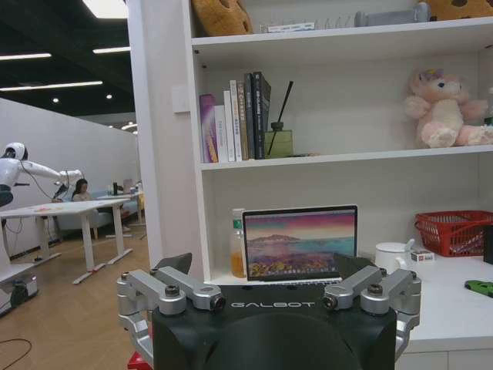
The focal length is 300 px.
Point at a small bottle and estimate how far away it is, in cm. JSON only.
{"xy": [236, 234], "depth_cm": 90.3}
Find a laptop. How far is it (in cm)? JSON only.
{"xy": [291, 244], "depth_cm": 81.1}
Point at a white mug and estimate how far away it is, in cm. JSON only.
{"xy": [393, 256], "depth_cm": 76.0}
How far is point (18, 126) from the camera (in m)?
4.101
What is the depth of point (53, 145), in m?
4.717
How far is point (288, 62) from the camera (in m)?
1.028
